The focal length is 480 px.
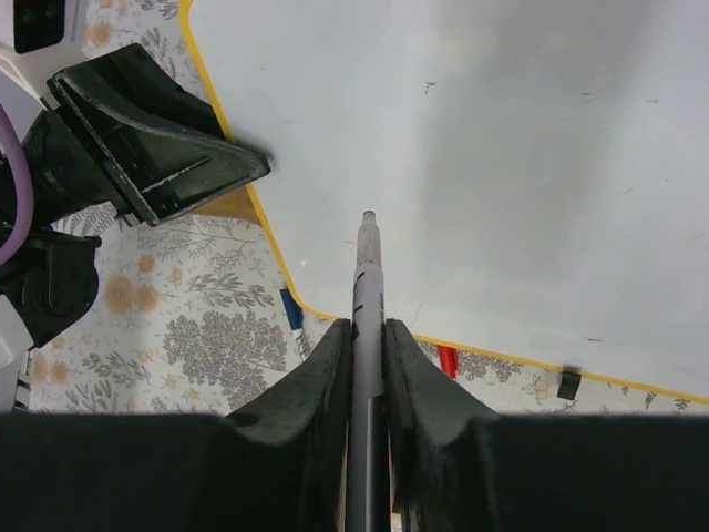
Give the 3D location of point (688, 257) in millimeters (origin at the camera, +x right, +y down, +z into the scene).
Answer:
(177, -4, 245)

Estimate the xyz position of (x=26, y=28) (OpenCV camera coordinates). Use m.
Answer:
(-0.185, -0.134, 0.276)

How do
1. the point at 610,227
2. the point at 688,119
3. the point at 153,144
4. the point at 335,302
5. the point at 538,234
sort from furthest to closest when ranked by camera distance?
the point at 335,302, the point at 153,144, the point at 538,234, the point at 610,227, the point at 688,119

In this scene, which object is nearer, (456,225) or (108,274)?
(456,225)

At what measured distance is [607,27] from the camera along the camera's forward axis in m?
0.18

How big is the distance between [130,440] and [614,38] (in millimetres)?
218

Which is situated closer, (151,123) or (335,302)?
(151,123)

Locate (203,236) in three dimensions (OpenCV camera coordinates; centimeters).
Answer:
(-16.0, -3.1, 51.3)

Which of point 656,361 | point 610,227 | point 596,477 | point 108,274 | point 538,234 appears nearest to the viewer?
point 596,477

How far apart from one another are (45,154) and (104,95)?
68mm

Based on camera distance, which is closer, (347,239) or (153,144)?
(153,144)

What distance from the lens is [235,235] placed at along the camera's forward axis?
0.50 meters

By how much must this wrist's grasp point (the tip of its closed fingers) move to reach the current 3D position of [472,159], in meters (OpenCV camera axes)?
(0.058, -0.076, 0.102)

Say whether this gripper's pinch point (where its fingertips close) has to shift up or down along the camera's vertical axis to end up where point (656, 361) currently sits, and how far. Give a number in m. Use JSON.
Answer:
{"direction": "down", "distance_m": 0.045}

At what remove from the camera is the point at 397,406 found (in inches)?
3.33

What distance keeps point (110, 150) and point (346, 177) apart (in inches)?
5.57

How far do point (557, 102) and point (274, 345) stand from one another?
356 millimetres

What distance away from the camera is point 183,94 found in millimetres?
322

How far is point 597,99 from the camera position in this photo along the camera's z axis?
204mm

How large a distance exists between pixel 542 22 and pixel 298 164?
161 millimetres

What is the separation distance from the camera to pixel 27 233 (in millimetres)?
309

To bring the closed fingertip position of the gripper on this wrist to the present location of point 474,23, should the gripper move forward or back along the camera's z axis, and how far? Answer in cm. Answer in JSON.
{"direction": "forward", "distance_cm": 5.2}

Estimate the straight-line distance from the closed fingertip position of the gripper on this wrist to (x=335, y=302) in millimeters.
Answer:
263

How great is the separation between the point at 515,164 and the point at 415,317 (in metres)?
0.17

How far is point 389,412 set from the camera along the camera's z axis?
10.5 centimetres

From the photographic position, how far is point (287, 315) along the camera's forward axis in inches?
18.38

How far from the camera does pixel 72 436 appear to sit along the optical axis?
1.31 inches
